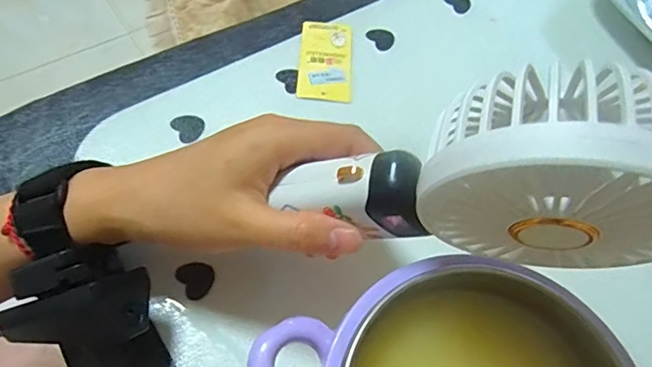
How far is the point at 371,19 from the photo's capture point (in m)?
0.403

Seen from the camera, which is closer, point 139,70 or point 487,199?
point 487,199

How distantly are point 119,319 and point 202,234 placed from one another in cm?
5.2

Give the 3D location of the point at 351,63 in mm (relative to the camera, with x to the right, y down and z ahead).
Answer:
(18, -87, 375)

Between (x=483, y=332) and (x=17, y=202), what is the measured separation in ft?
0.721

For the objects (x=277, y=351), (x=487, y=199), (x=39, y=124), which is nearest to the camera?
(x=487, y=199)

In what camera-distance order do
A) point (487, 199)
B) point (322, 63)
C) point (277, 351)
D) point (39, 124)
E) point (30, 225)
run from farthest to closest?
point (322, 63), point (39, 124), point (30, 225), point (277, 351), point (487, 199)

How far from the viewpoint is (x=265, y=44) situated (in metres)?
0.378

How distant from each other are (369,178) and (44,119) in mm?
232

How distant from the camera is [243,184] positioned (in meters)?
0.225

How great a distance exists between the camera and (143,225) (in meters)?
0.231

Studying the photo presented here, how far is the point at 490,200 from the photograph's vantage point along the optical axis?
16.7 cm

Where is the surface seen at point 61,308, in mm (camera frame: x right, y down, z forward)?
(-117, 55, 225)

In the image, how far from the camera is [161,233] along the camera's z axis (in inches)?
9.10

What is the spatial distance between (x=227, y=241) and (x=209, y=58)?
0.598ft

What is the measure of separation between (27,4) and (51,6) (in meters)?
0.076

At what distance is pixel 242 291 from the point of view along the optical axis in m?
0.284

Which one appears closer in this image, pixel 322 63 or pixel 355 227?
pixel 355 227

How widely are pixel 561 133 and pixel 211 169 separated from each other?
0.142 meters

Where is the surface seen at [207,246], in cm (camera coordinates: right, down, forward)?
(-5.4, 2.9, 23.4)

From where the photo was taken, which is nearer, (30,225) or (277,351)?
(277,351)

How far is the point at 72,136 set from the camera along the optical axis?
0.324 m

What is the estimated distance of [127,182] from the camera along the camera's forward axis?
23.8 centimetres
